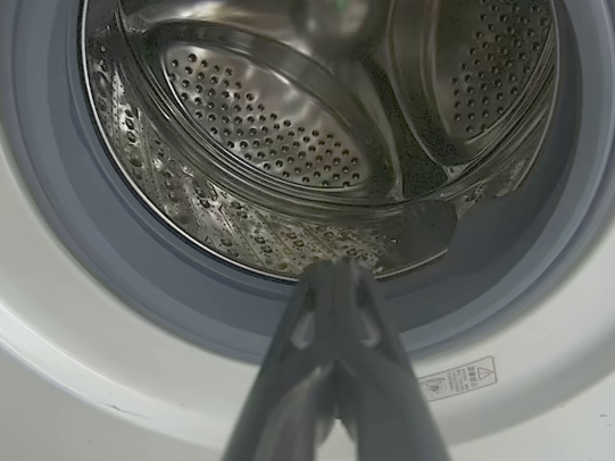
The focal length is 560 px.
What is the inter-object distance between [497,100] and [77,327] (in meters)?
0.53

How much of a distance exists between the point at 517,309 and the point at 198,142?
506mm

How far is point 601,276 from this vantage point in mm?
329

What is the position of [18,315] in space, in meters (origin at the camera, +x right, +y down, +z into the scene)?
(-0.197, 0.059, 0.393)

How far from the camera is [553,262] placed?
329 mm

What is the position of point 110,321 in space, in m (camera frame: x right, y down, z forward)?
(-0.136, 0.064, 0.395)

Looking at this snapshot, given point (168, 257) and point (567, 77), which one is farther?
point (168, 257)

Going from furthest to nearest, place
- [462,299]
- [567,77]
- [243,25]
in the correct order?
[243,25], [462,299], [567,77]

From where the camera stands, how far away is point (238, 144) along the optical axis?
0.75 m

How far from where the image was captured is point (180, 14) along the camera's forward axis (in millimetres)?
669

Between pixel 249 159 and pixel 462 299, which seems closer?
pixel 462 299

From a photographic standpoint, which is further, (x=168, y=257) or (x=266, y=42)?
(x=266, y=42)

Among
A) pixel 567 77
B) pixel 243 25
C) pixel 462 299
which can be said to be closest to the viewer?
pixel 567 77

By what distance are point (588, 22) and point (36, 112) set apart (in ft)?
0.95

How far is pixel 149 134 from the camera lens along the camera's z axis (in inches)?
27.02

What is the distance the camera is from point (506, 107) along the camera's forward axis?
2.229 feet

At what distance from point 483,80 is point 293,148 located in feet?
0.83

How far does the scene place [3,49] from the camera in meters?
0.30

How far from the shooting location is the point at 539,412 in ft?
1.22

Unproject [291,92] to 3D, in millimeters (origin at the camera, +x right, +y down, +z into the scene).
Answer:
(-20, -170, 703)

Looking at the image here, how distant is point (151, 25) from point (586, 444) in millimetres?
626

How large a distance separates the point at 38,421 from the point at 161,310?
5.74 inches

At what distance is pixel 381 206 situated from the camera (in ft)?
2.56
